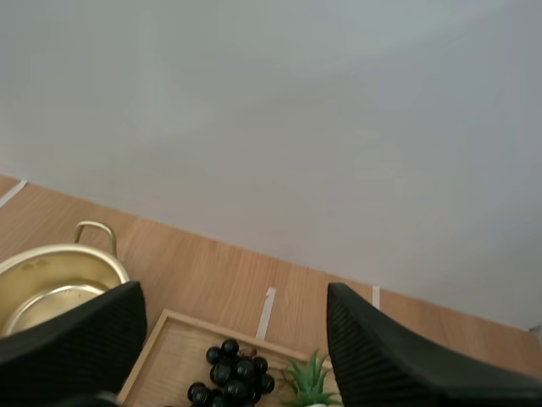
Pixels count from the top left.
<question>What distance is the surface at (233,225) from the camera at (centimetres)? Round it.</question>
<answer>51</answer>
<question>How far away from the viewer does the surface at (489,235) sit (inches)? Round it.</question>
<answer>16</answer>
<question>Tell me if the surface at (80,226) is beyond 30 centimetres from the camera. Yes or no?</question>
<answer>Yes</answer>
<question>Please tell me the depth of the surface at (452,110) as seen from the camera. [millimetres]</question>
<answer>322</answer>
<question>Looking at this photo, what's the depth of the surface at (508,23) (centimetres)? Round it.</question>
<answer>27</answer>
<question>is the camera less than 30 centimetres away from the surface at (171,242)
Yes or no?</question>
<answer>No</answer>
